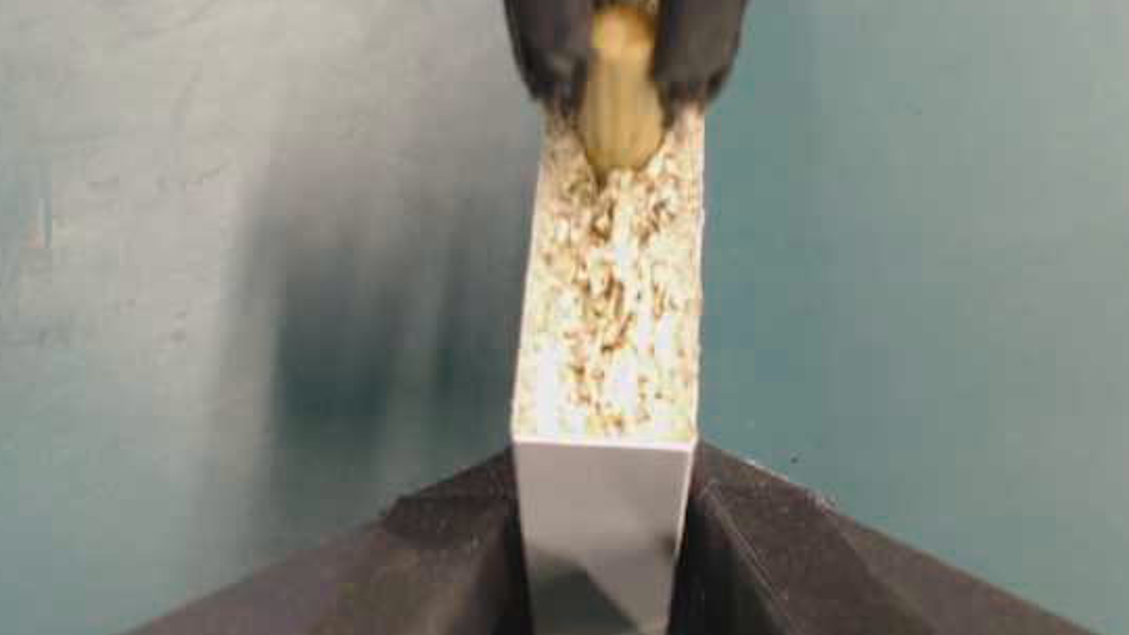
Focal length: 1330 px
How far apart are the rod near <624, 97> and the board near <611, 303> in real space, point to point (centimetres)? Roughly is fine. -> Approximately 2 centimeters
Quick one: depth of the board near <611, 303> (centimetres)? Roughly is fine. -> Approximately 12 centimeters
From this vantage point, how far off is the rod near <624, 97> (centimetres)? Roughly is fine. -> Approximately 12 centimeters
